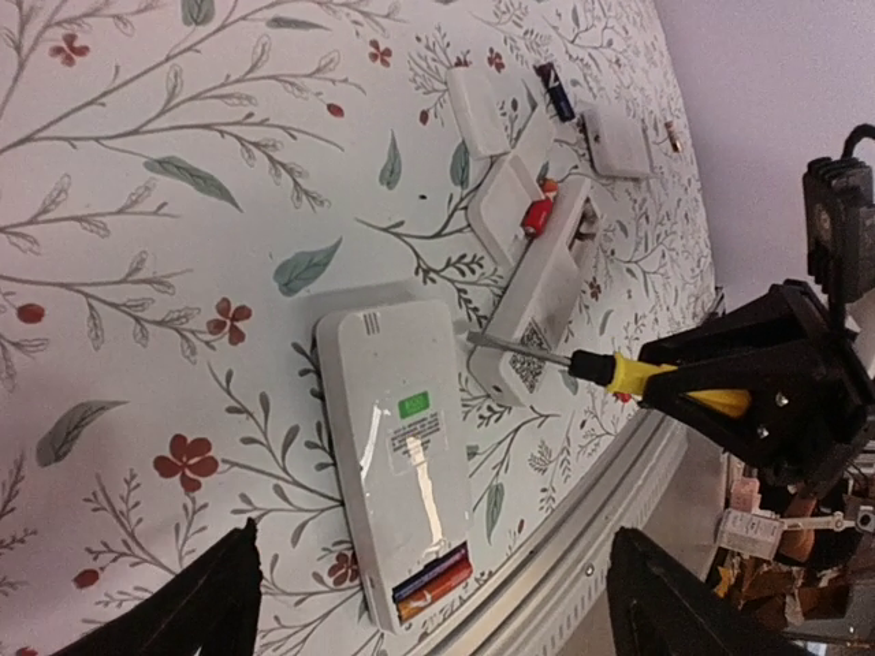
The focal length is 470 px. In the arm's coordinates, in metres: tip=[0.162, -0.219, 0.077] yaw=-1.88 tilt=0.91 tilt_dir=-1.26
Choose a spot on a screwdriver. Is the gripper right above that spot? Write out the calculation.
Screwdriver: pixel (621, 375)
Going straight down, the gripper lands at: (275, 481)
Error right in the image ≈ 0.128 m
Error up in the image ≈ 0.032 m
Image right, in the arm's axes = (cos(yaw), sin(yaw)) = (cos(-1.88), sin(-1.88)) = (-0.304, -0.953)
Image up, in the arm's axes = (-sin(yaw), cos(yaw)) = (0.953, -0.304)
Move = error right × image right + error up × image up = 0.128 × (-0.304, -0.953) + 0.032 × (0.953, -0.304) = (-0.008, -0.132) m
New position = tip + move = (0.162, -0.219) + (-0.008, -0.132) = (0.154, -0.351) m
Distance to move = √((-0.008)² + (-0.132)²) = 0.132 m
Lined up (within 0.02 m)? 0.132 ≥ 0.02, so no
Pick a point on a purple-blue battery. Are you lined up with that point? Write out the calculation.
Purple-blue battery: pixel (544, 71)
Going straight down, the gripper lands at: (275, 481)
Error right in the image ≈ 0.180 m
Error up in the image ≈ 0.226 m
Image right, in the arm's axes = (cos(yaw), sin(yaw)) = (cos(-1.88), sin(-1.88)) = (-0.304, -0.953)
Image up, in the arm's axes = (-sin(yaw), cos(yaw)) = (0.953, -0.304)
Move = error right × image right + error up × image up = 0.180 × (-0.304, -0.953) + 0.226 × (0.953, -0.304) = (0.161, -0.240) m
New position = tip + move = (0.162, -0.219) + (0.161, -0.240) = (0.323, -0.459) m
Distance to move = √(0.161² + (-0.240)²) = 0.289 m
Lined up (within 0.02 m)? 0.289 ≥ 0.02, so no
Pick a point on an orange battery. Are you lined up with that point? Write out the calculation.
Orange battery: pixel (457, 574)
Going straight down, the gripper lands at: (275, 481)
Error right in the image ≈ 0.075 m
Error up in the image ≈ -0.057 m
Image right, in the arm's axes = (cos(yaw), sin(yaw)) = (cos(-1.88), sin(-1.88)) = (-0.304, -0.953)
Image up, in the arm's axes = (-sin(yaw), cos(yaw)) = (0.953, -0.304)
Move = error right × image right + error up × image up = 0.075 × (-0.304, -0.953) + (-0.057) × (0.953, -0.304) = (-0.077, -0.054) m
New position = tip + move = (0.162, -0.219) + (-0.077, -0.054) = (0.085, -0.273) m
Distance to move = √((-0.077)² + (-0.054)²) = 0.094 m
Lined up (within 0.02 m)? 0.094 ≥ 0.02, so no
